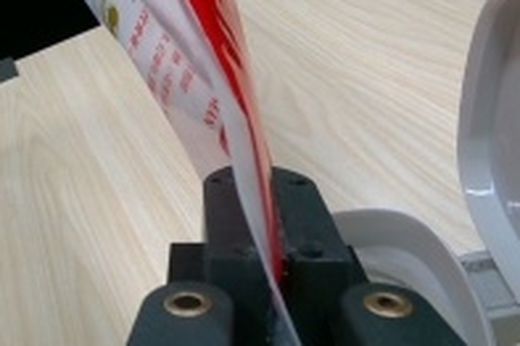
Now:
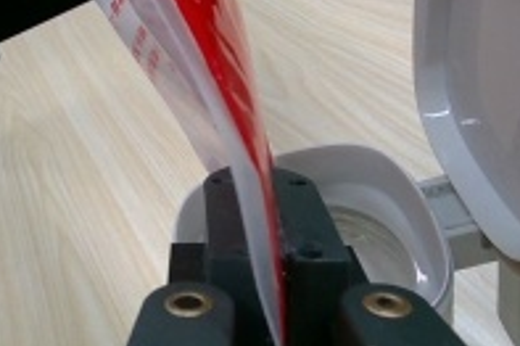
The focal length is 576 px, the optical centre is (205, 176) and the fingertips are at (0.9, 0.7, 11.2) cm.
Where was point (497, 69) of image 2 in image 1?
out of view
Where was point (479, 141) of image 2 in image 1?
out of view
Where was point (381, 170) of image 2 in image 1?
[418, 237]
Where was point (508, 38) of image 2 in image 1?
out of view
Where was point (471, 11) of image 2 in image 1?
out of view
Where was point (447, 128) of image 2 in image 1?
[491, 207]
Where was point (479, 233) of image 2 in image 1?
out of view
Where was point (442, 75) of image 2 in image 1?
[486, 150]
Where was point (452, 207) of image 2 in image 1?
[494, 285]
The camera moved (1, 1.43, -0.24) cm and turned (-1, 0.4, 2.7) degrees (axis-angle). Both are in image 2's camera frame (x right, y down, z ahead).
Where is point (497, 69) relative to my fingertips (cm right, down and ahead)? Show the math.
Match in image 1: out of view, so can't triangulate
Estimated depth ≈ 14.2 cm
Right of the camera = (x − centre x) × depth ÷ focal length = (497 − 205) × 14.2 ÷ 576 = 7.2 cm
Down from the camera = (y − centre y) × depth ÷ focal length = (69 − 176) × 14.2 ÷ 576 = -2.6 cm
Offset = (right, down, depth) − fingertips = (7.2, -2.6, 14.2) − (0.9, 0.7, 11.2) = (6.3, -3.3, 3.0) cm
Is that point where the fingertips would close? no
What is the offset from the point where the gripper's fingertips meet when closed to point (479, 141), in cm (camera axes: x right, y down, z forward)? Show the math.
Match in image 1: out of view, so can't triangulate
Estimated depth ≈ 15.7 cm
Right of the camera = (x − centre x) × depth ÷ focal length = (479 − 205) × 15.7 ÷ 576 = 7.5 cm
Down from the camera = (y − centre y) × depth ÷ focal length = (141 − 176) × 15.7 ÷ 576 = -1.0 cm
Offset = (right, down, depth) − fingertips = (7.5, -1.0, 15.7) − (0.9, 0.7, 11.2) = (6.6, -1.7, 4.5) cm
Is that point where the fingertips would close? no
